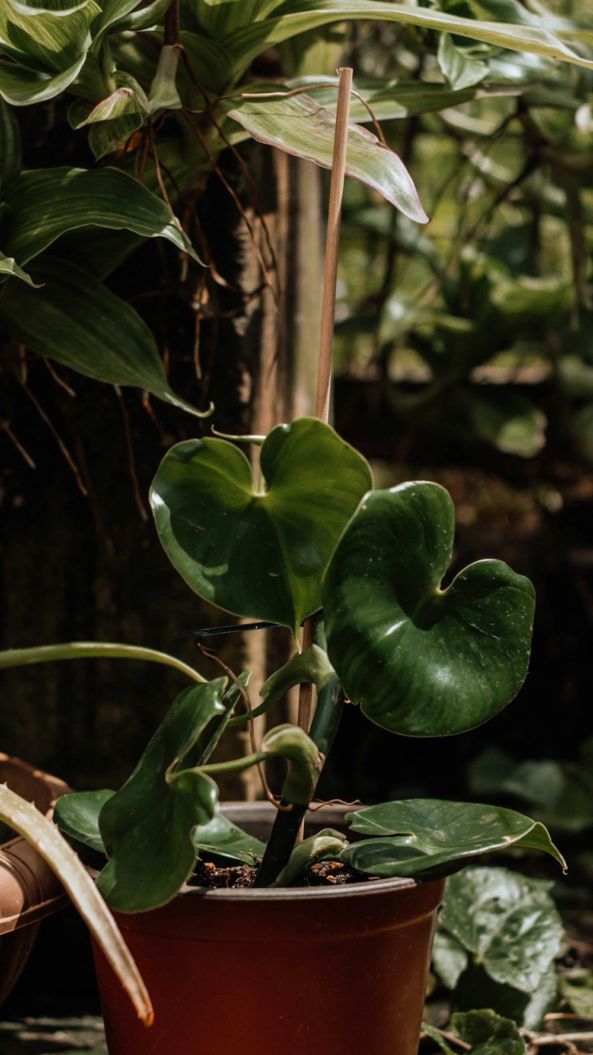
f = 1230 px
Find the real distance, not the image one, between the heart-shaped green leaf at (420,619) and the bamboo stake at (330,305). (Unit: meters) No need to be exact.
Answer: 0.15 metres
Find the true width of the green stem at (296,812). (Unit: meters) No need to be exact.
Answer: 0.01 metres
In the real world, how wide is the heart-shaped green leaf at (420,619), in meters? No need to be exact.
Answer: 0.09 metres
